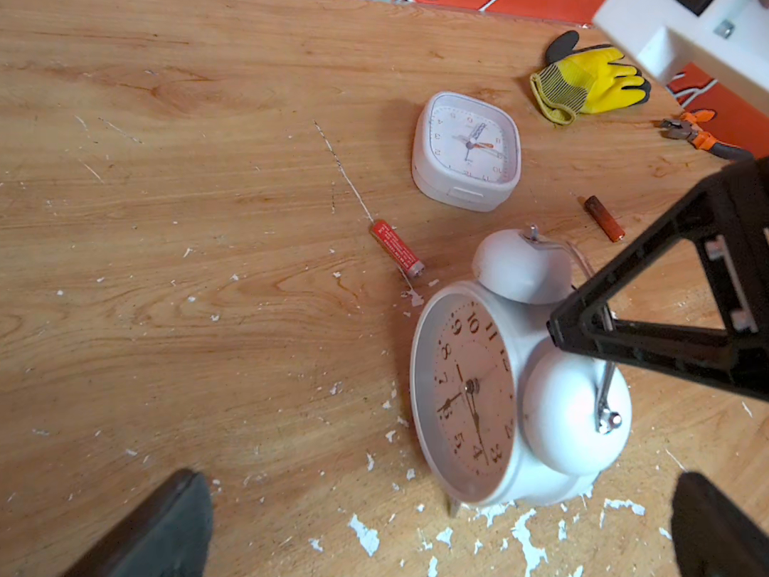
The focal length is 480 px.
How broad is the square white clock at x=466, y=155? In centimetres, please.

Maybe 9.4 cm.

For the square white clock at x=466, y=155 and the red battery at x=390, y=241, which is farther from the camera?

I'd go with the square white clock.

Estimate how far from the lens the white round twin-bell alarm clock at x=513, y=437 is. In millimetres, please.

212 mm, roughly.

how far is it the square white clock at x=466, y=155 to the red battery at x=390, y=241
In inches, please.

approx 4.2 in

